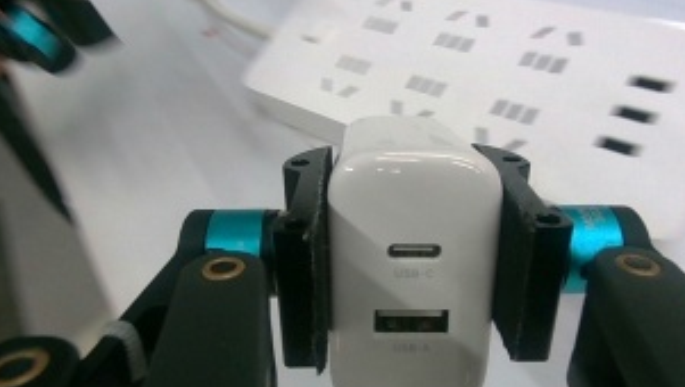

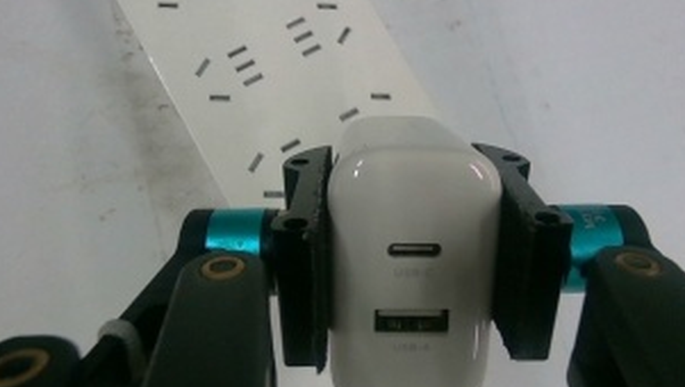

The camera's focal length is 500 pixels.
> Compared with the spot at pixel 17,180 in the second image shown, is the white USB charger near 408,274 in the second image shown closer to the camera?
Yes.
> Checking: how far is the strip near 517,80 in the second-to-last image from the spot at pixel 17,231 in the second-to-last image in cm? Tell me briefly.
About 174.8 centimetres apart.
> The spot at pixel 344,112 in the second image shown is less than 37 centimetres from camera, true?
Yes.
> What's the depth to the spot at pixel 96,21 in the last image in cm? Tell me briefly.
It's roughly 22.3 centimetres from the lens.
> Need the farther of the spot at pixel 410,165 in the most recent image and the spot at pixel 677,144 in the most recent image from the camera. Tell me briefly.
The farther one is the spot at pixel 677,144 in the most recent image.
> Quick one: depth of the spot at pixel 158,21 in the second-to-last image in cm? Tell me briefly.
It's roughly 39.5 centimetres from the lens.
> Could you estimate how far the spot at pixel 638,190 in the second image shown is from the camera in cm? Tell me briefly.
Somewhere near 22.0 centimetres.
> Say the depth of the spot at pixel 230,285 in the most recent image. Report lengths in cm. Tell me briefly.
7.1 centimetres.
